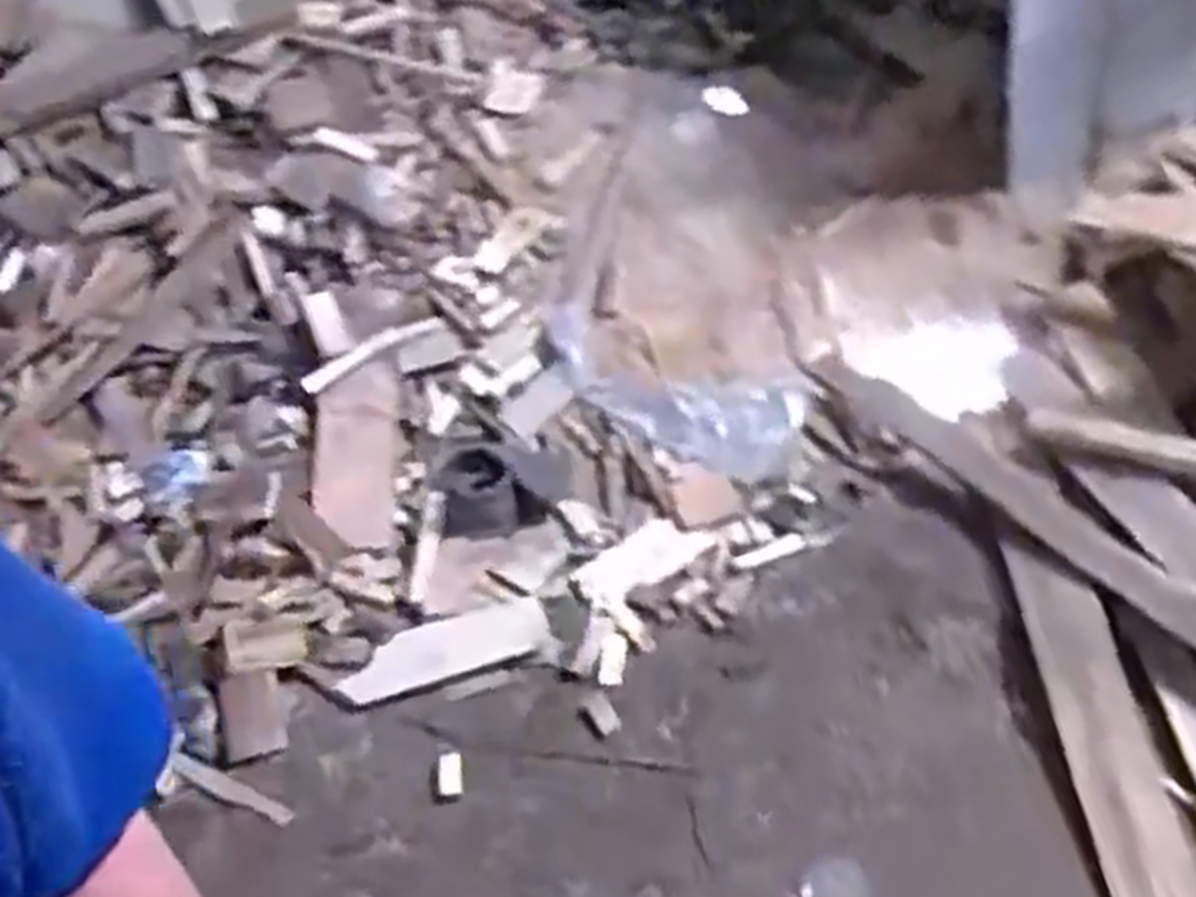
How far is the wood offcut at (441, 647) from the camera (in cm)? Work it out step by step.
Opposite edges: (333, 688), (548, 618)
Physical size ≈ 32.5 cm
Size in pixels = √((548 - 333)² + (688 - 618)²) = 226 px
Focal length ≈ 1230 px
Distance = focal length × physical size / size in pixels = 1230 × 32.5 / 226 = 176.9 cm
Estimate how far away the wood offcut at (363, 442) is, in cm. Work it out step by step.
Opposite edges: (369, 363), (359, 548)
Physical size ≈ 29.1 cm
Size in pixels = √((369 - 359)² + (548 - 363)²) = 185 px
Distance = focal length × physical size / size in pixels = 1230 × 29.1 / 185 = 193.5 cm
